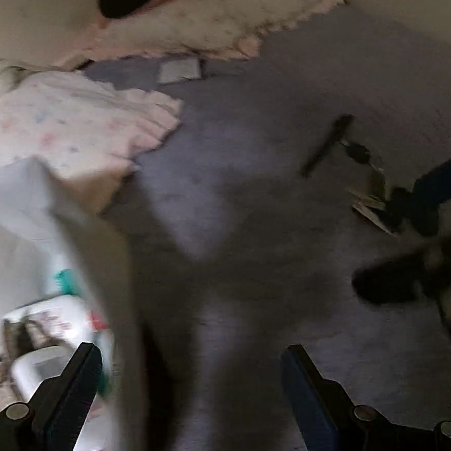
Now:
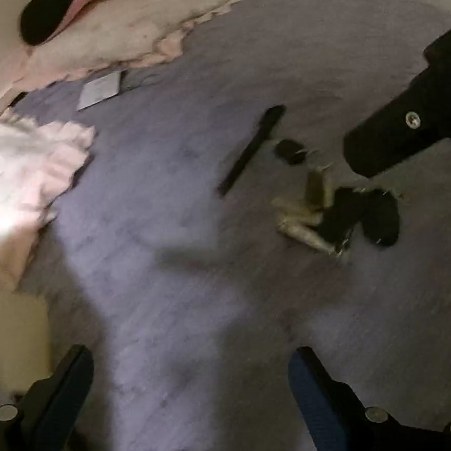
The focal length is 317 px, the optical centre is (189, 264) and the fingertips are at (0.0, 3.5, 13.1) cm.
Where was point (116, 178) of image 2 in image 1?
[205, 147]
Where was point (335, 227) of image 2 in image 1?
[393, 215]
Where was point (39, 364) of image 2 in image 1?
[122, 294]
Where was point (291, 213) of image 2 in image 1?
[360, 198]
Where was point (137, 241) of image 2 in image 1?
[230, 201]
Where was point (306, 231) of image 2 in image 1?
[372, 214]
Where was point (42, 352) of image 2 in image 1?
[125, 284]
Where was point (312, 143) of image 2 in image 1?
[375, 149]
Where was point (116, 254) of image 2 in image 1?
[207, 209]
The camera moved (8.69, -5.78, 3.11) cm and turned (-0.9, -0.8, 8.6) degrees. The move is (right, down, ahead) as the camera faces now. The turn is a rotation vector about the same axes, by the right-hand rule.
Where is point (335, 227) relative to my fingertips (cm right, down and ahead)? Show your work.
Match in image 1: (393, 215)
Lens distortion: too large to triangulate
Estimated depth ≈ 24.2 cm
Right of the camera ≈ 12.2 cm
Down from the camera ≈ -3.1 cm
From the fingertips = (right, down, depth) - fingertips = (12.2, -3.1, 24.2) - (0.0, 3.5, 13.1) = (12.2, -6.6, 11.1) cm
Would the fingertips close on that exact spot? no
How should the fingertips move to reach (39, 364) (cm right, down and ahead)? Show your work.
Match in image 1: (122, 294)
Lens distortion: too large to triangulate
Estimated depth ≈ 25.8 cm
Right of the camera ≈ -13.8 cm
Down from the camera ≈ 9.2 cm
From the fingertips = (right, down, depth) - fingertips = (-13.8, 9.2, 25.8) - (0.0, 3.5, 13.1) = (-13.8, 5.7, 12.7) cm
Would the fingertips close on that exact spot? no
